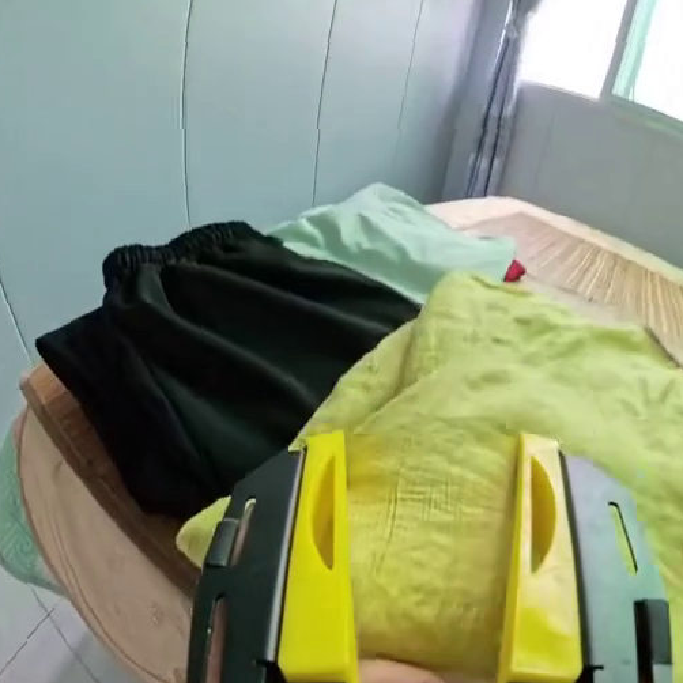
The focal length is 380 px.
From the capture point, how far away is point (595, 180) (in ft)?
7.00

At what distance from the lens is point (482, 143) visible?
243.1 cm

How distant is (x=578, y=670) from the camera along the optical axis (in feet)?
0.13

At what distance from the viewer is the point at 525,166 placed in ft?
7.89

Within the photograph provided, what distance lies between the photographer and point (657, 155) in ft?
5.89

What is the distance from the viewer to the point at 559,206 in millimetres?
2340

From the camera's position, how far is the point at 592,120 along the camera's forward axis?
200.3 cm

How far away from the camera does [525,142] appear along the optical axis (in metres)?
2.34

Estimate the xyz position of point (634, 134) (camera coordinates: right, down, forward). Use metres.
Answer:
(1.708, -1.475, 1.854)

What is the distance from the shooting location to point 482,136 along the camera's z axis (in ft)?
7.91
